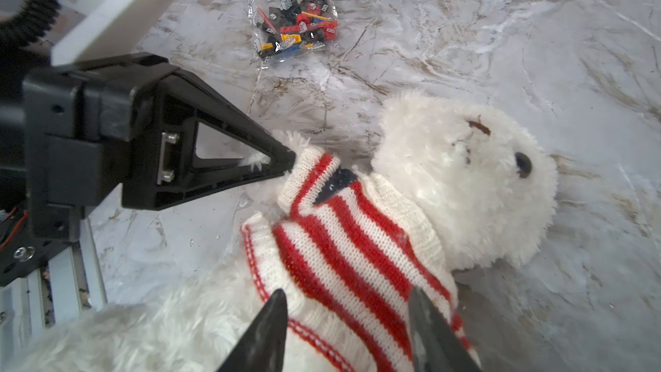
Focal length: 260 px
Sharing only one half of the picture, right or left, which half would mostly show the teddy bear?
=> Right
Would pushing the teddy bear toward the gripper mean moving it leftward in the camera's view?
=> Yes
